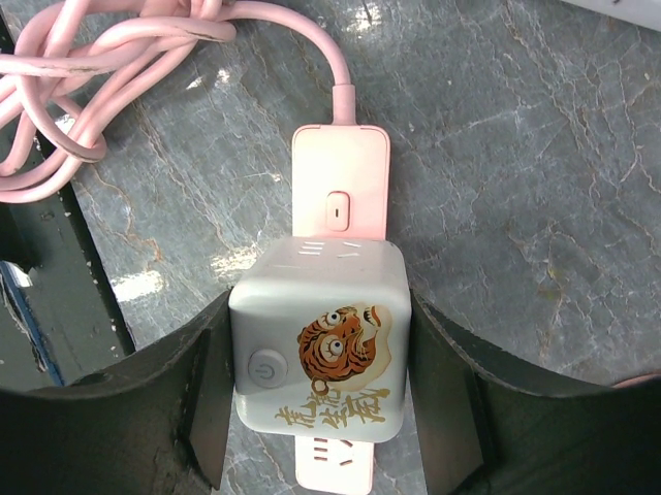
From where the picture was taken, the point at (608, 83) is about 0.176 m away.
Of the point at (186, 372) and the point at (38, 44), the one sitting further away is the point at (38, 44).
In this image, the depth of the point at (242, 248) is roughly 0.228 m.
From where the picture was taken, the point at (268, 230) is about 0.223 m away.
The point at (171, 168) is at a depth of 0.223 m.
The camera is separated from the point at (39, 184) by 0.227 m.
